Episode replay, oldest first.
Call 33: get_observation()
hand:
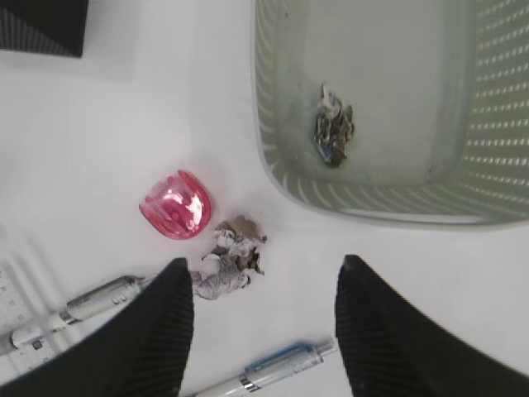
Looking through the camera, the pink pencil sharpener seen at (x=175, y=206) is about 250 millimetres away.
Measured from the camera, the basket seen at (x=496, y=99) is 246 millimetres away.
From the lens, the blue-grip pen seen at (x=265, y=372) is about 258 millimetres away.
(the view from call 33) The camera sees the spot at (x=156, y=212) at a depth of 249 millimetres.
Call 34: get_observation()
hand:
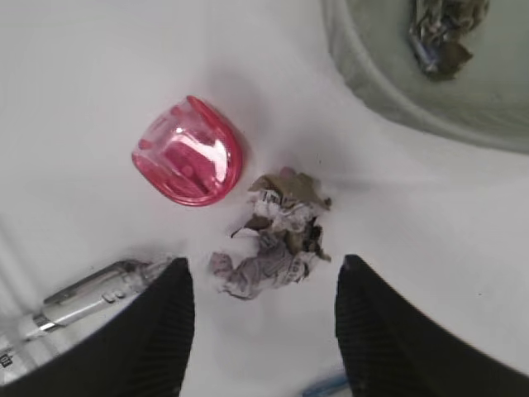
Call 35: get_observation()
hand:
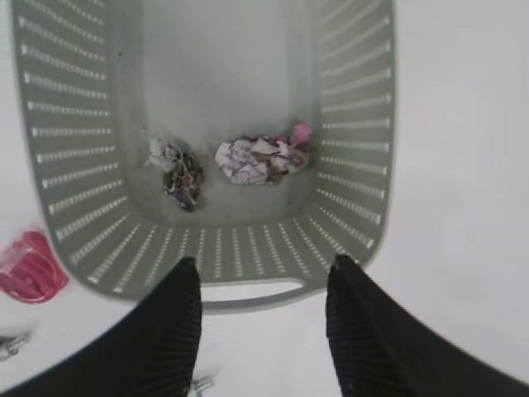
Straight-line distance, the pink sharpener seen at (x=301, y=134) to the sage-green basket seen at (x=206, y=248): 91 millimetres.
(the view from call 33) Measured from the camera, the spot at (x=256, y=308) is 266 millimetres away.
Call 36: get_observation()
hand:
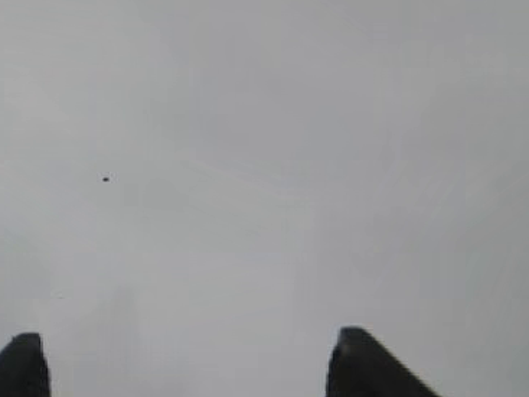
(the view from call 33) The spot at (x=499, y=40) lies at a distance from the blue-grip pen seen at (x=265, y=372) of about 253 millimetres.
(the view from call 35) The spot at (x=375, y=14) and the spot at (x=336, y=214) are 105 millimetres apart.
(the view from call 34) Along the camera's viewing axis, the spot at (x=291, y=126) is 170 millimetres out.
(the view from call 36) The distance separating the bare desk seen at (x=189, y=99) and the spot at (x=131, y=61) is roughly 27 millimetres.
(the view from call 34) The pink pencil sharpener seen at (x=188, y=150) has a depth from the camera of 159 millimetres.
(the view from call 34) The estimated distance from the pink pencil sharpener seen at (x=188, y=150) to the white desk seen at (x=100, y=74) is 54 millimetres.
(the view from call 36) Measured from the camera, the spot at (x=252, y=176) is 295 millimetres away.
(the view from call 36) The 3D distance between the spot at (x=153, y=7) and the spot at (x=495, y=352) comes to 209 millimetres.
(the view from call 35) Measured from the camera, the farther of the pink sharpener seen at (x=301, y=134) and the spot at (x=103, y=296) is the pink sharpener seen at (x=301, y=134).
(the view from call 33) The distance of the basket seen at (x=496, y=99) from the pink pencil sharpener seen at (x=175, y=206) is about 204 millimetres.
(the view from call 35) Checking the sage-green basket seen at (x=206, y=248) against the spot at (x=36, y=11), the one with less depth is the spot at (x=36, y=11).
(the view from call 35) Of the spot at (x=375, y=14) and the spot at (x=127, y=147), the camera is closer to the spot at (x=375, y=14).
